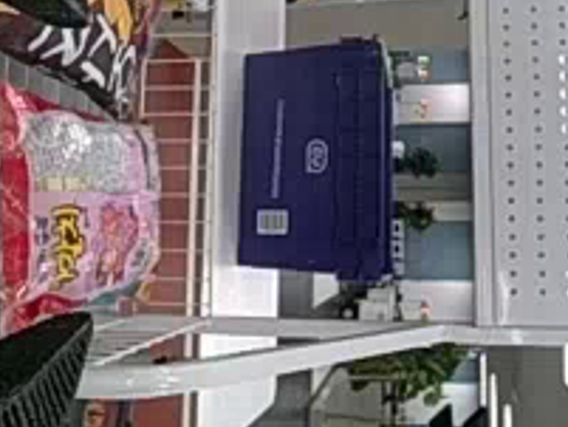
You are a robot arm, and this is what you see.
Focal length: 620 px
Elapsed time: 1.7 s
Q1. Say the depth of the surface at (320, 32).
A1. 2.80 meters

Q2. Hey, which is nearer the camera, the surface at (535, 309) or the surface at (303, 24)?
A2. The surface at (535, 309)

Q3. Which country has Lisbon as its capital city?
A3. Portugal

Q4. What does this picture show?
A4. A sideways view of a dark blue crate or box beside a white wire rack with colourful snack bags, with white shelving and some green plants in the background.

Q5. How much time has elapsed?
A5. 1.7 seconds

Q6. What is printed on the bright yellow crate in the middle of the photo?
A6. The crate is dark blue, not yellow, and it has a small pale logo and a label on it.

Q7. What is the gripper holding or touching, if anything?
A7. Nothing that can be clearly seen

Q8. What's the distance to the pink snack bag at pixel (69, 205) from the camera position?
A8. 0.43 meters

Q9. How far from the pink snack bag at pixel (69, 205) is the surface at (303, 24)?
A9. 2.53 meters

